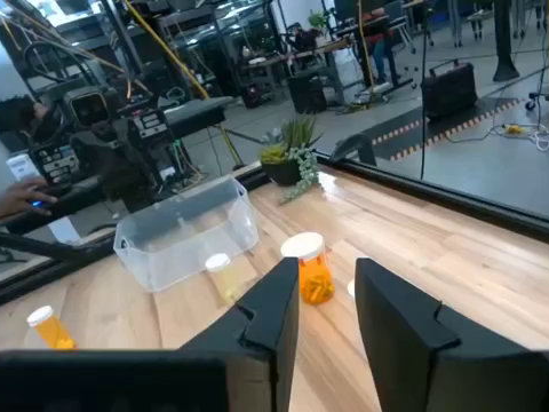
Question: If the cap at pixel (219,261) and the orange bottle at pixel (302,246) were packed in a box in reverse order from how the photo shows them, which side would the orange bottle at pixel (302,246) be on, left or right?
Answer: Left

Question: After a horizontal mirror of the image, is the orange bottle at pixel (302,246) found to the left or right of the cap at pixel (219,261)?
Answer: Left

